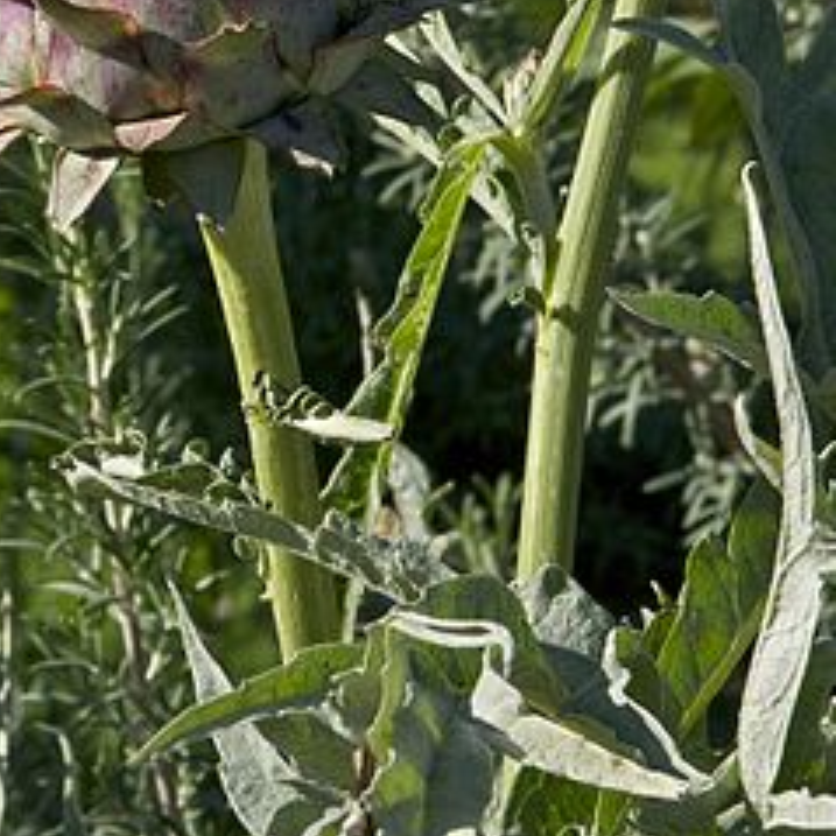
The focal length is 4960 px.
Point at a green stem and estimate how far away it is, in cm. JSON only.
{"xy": [264, 393], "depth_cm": 78.3}
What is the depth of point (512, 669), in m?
0.724
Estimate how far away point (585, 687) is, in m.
0.735
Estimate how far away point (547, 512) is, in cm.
78.7
